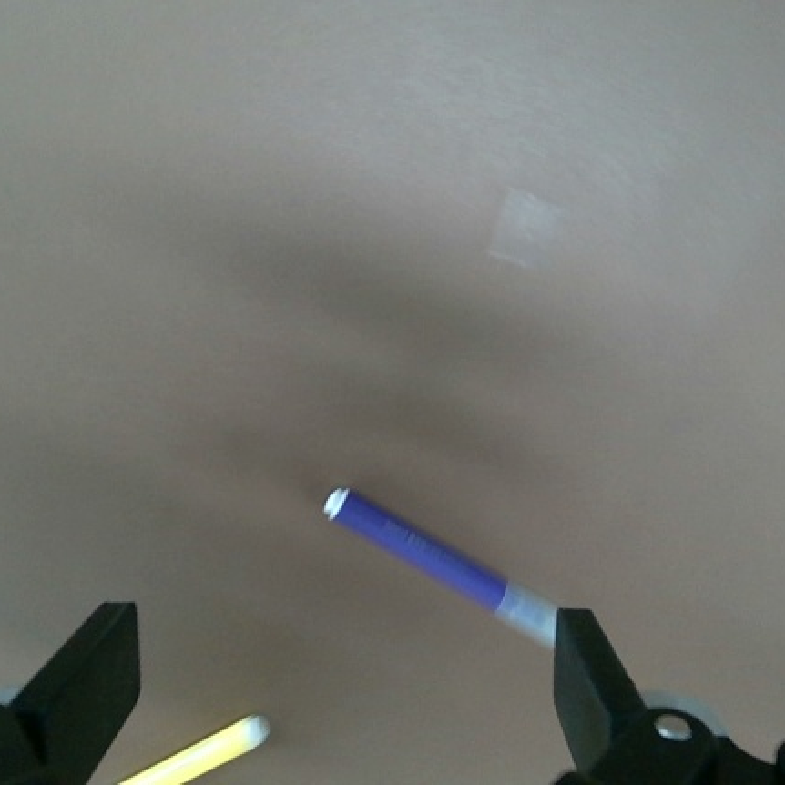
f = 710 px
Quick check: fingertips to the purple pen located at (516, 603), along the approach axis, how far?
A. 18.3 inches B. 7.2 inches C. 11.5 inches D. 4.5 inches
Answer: B.
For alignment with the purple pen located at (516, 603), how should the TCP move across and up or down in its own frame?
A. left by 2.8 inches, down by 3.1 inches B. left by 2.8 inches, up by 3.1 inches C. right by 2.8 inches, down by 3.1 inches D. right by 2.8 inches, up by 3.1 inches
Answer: C.
